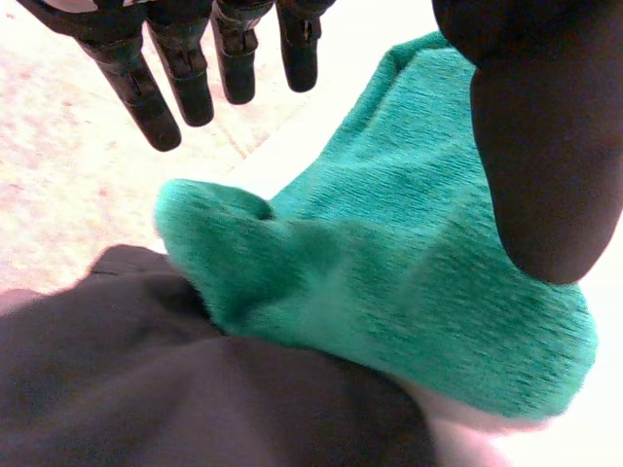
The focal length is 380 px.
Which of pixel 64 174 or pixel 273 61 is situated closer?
pixel 64 174

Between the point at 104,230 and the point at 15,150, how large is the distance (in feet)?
0.468

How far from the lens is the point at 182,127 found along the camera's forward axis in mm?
581

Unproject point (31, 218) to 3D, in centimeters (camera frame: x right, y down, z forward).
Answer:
(-36.8, -2.4, 49.6)

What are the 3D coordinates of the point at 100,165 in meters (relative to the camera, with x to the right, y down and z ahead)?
(-0.295, -0.099, 0.529)

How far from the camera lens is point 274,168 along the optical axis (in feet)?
1.876

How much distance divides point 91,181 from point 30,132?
8.8 cm

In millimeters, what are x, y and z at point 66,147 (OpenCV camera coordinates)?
(-327, -119, 504)

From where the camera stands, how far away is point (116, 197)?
0.546 m

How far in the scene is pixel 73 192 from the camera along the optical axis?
1.694ft

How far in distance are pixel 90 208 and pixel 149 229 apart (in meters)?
0.084

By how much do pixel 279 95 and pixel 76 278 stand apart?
1.407ft

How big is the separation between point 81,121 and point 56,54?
0.083 metres

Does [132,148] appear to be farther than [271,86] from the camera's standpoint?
No

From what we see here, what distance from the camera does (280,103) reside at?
2.173ft

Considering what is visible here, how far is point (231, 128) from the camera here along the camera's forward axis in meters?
0.622

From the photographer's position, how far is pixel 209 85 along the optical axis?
0.592 metres

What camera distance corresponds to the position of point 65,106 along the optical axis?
0.497 metres

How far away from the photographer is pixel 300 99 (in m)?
0.681

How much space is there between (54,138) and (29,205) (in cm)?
9.3

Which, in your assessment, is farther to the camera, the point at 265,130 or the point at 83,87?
the point at 265,130
